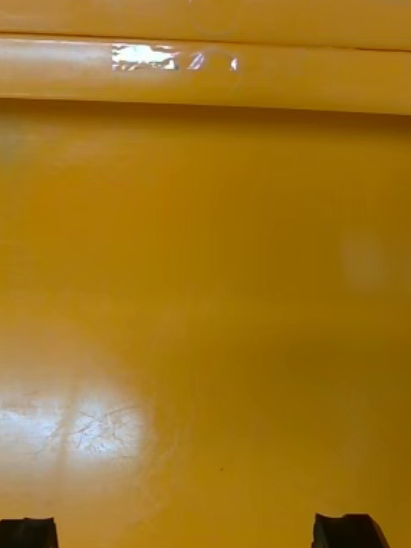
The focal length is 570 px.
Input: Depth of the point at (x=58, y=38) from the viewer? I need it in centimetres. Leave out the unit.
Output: 13.5
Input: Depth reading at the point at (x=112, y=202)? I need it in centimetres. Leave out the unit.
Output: 21.5
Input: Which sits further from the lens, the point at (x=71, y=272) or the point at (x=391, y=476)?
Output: point at (x=391, y=476)
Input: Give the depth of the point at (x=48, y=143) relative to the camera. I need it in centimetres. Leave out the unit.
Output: 20.5
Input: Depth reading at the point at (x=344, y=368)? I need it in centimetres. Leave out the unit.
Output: 24.9
